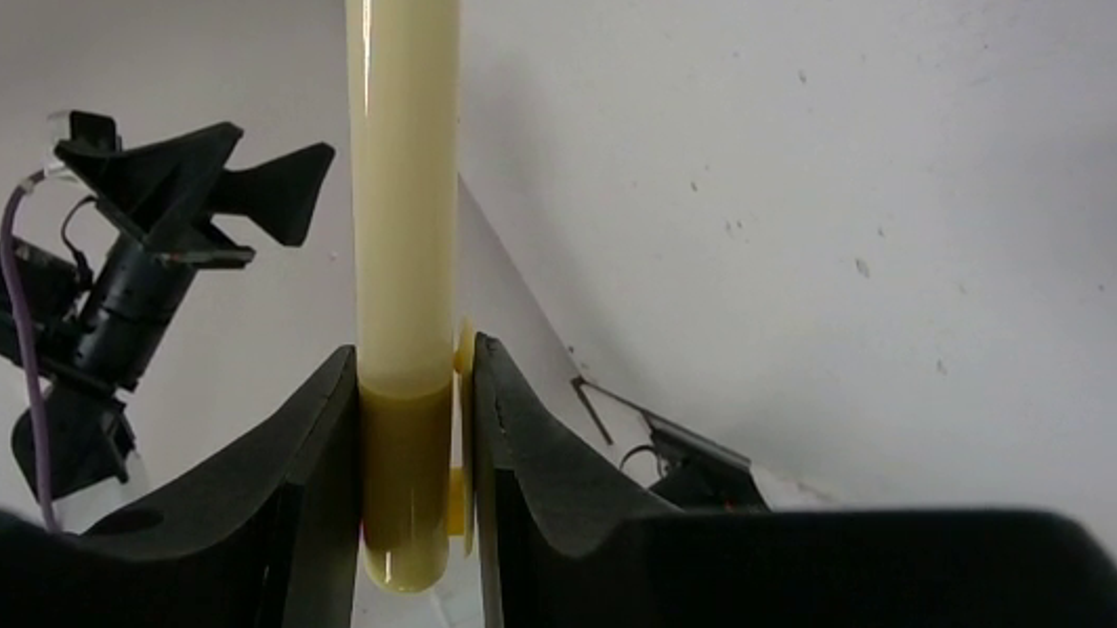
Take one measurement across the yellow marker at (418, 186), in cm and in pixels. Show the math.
Actual size ≈ 1.3 cm
Edge pixels: (353, 186), (456, 186)
Size in the image = 456 − 353 = 103 px
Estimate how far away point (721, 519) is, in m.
0.033
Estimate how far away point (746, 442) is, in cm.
56.5
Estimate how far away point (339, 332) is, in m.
0.953
